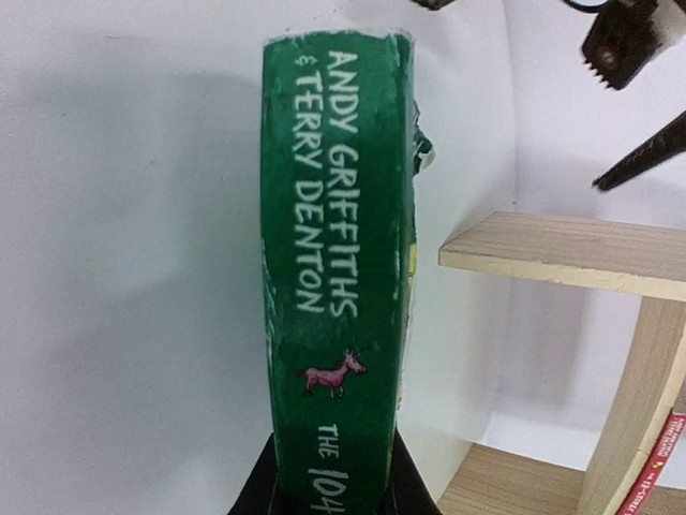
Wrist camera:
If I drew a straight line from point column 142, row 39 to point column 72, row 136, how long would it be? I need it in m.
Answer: ~0.040 m.
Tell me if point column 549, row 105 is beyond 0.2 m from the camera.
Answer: Yes.
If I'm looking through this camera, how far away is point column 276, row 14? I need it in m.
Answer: ~0.137 m.
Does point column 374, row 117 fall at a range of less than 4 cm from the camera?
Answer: No.
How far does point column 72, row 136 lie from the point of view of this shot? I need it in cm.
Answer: ~8.6 cm.
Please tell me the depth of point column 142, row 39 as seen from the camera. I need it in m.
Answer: ~0.096 m.
